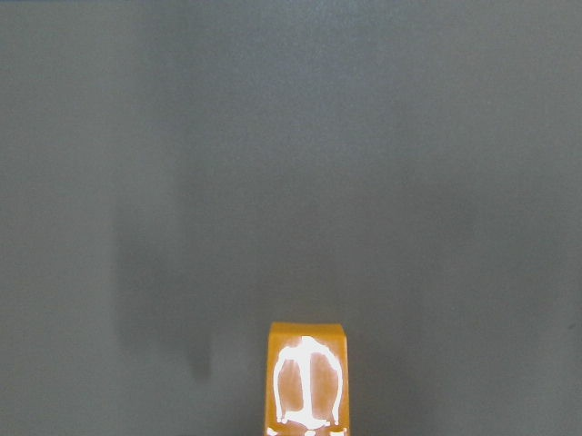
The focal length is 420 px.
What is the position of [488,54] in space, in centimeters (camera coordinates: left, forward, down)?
(-8.8, 18.9, -7.3)

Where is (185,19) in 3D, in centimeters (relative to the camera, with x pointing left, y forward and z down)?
(4.8, 19.0, -8.9)

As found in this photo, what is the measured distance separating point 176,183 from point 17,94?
0.273 ft

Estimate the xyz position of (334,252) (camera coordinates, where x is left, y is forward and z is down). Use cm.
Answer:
(-1.9, 18.9, 1.6)

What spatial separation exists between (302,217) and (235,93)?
0.209 ft

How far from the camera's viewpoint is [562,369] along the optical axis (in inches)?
7.39

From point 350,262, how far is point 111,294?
0.108m

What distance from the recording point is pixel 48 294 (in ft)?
0.622

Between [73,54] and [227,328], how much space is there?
0.142 m

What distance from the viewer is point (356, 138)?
189 millimetres

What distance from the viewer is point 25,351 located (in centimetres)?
18.9

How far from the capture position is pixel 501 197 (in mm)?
188

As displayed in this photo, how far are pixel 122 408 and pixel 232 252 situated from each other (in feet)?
0.281

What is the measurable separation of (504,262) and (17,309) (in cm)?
22.0

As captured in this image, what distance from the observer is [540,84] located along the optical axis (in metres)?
0.188

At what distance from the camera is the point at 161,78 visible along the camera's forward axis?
0.190m

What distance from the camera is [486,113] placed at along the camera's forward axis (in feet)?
0.618

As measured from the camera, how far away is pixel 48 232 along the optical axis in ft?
0.622
